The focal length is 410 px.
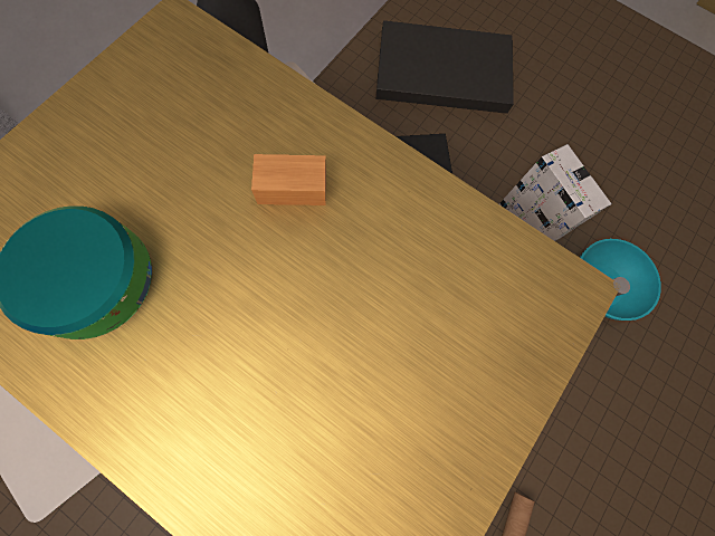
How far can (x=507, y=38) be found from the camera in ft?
2.32

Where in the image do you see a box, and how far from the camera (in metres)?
(556, 194), 0.483 metres

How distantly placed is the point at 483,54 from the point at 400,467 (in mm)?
676

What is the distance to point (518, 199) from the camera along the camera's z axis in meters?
0.55

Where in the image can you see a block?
(289, 180)

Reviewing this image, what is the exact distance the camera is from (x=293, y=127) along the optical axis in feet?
1.09

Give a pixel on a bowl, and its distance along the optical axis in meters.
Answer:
(631,268), 0.613 meters

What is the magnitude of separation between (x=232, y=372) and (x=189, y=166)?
16.0cm

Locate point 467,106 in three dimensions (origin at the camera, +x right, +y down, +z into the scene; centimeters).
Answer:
(18.3, -26.9, 68.8)

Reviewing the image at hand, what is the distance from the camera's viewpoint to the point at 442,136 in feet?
2.10

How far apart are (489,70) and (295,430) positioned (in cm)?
65.6

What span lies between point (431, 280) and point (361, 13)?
1.98 metres

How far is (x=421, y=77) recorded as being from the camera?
0.68 m

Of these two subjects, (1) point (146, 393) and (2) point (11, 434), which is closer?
(1) point (146, 393)

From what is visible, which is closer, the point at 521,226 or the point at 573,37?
the point at 521,226

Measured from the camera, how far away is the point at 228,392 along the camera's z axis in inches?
10.84

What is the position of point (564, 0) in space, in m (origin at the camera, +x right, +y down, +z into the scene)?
(0.387, -0.500, 0.771)

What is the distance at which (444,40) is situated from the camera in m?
0.70

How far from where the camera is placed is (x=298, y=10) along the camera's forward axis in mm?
1887

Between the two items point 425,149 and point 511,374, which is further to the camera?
point 425,149
